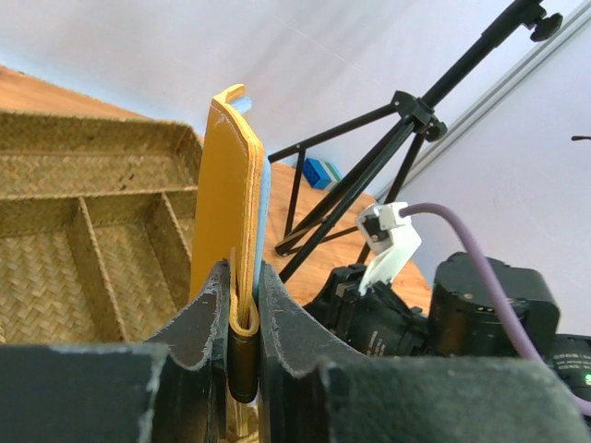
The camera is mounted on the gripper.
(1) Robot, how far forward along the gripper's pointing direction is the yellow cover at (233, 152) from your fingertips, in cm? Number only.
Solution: 2.2
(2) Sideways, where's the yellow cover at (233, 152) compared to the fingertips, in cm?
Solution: 0.4 to the left
